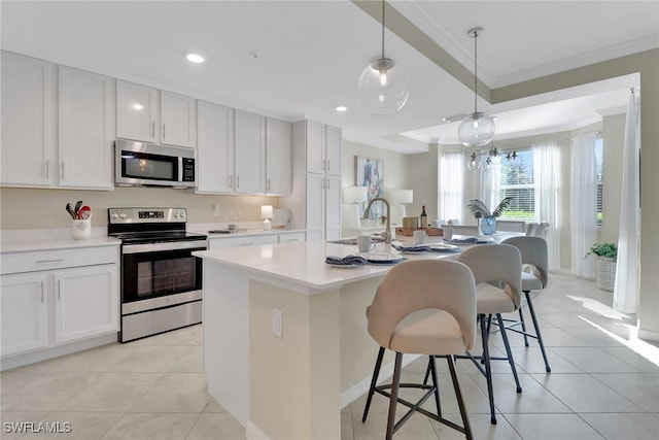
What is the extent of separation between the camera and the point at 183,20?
218 centimetres

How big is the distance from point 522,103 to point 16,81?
502cm

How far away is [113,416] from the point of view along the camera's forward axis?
1824mm

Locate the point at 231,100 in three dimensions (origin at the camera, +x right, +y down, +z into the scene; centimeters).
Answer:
(-118, -143, 377)

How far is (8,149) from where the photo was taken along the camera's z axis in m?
2.51

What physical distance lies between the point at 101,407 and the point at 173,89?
2.93m

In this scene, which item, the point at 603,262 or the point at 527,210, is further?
the point at 527,210

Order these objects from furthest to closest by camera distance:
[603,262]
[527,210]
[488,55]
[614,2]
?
[527,210], [603,262], [488,55], [614,2]

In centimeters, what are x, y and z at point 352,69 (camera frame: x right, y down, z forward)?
(21, -139, 291)

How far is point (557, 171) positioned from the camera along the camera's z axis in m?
5.88

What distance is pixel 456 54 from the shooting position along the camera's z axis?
119 inches

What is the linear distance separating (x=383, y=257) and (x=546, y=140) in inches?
239

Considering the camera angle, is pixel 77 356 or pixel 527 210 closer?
pixel 77 356

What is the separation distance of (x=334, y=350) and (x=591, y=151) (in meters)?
6.15

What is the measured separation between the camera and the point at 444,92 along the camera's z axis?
11.3ft

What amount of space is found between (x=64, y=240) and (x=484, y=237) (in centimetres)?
398

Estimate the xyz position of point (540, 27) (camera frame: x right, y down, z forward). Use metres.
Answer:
(1.78, -1.63, 2.66)

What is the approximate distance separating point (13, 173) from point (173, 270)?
57.2 inches

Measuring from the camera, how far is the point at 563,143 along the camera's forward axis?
19.2 ft

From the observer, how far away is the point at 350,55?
264 cm

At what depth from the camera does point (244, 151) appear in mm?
4055

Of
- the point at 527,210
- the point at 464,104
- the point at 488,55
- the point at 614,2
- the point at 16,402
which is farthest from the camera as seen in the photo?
the point at 527,210

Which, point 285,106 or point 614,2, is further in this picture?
point 285,106
